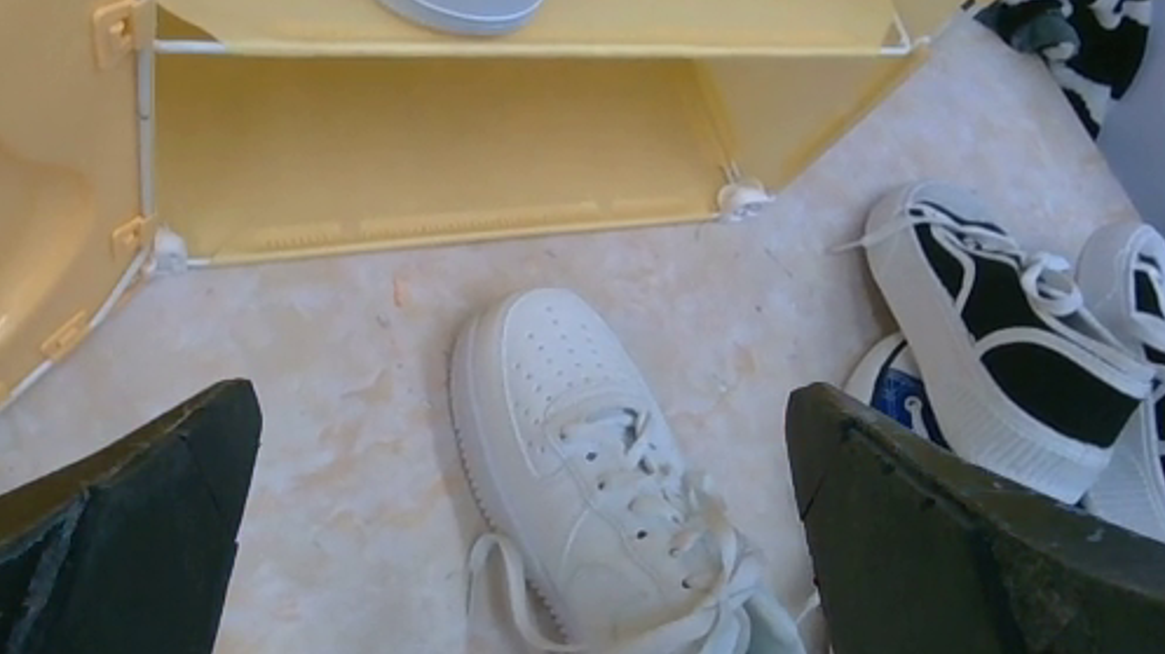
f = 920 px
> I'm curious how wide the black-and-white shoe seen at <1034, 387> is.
approximately 3.5 inches
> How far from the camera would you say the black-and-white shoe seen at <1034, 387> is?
approximately 16.9 inches
